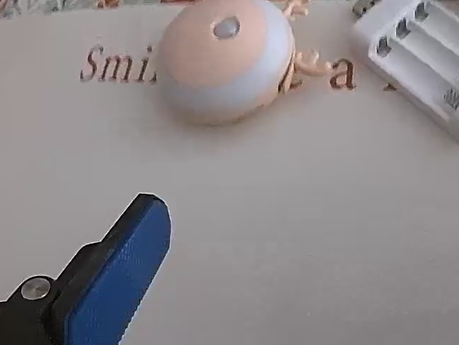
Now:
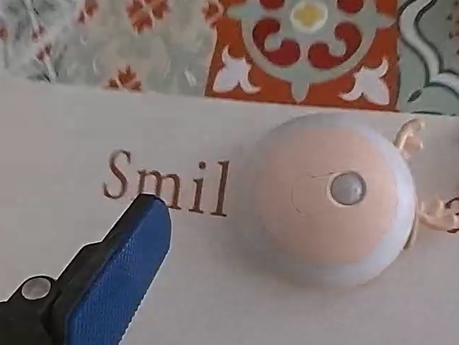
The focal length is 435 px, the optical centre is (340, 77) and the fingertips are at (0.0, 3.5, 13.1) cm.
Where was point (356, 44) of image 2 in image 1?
out of view
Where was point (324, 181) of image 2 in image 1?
[210, 24]
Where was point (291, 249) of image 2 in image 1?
[182, 77]
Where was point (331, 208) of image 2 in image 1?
[212, 42]
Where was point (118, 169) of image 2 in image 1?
[92, 59]
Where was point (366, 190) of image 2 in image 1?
[239, 28]
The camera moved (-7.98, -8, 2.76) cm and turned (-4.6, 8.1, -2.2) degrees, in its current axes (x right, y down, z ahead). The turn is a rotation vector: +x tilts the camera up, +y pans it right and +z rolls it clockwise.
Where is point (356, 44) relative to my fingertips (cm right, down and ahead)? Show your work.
Match in image 1: out of view, so can't triangulate
Depth ≈ 21.7 cm
Right of the camera = (x - centre x) * depth / focal length = (356 - 340) * 21.7 / 435 = 0.8 cm
Down from the camera = (y - centre y) * depth / focal length = (44 - 77) * 21.7 / 435 = -1.6 cm
Offset = (right, down, depth) - fingertips = (0.8, -1.6, 21.7) - (0.0, 3.5, 13.1) = (0.8, -5.1, 8.6) cm
Would closing now pinch that exact spot? no
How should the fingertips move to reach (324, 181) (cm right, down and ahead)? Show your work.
Match in image 1: (210, 24)
Lens distortion: small
With the camera's turn undone = (210, 24) rotated by (4.6, -8.1, 2.2) degrees = (140, -22)
Shift in y = -22 - 181 = -203 px
Pixels from centre = -22 - 77 = -99 px
Depth = (focal length * move down - pixels from centre * move ahead) / shift = (435 * (-8) - (-99) * 2.76) / (-203) = (-3480 - (-273.24)) / (-203) = -3206.76 / (-203) = 15.8 cm
Right of the camera = (x - centre x) * depth / focal length = (324 - 340) * 15.8 / 435 = -0.6 cm
Down from the camera = (y - centre y) * depth / focal length = (181 - 77) * 15.8 / 435 = 3.8 cm
Offset = (right, down, depth) - fingertips = (-0.6, 3.8, 15.8) - (0.0, 3.5, 13.1) = (-0.6, 0.3, 2.7) cm
Would closing now pinch that exact spot? no
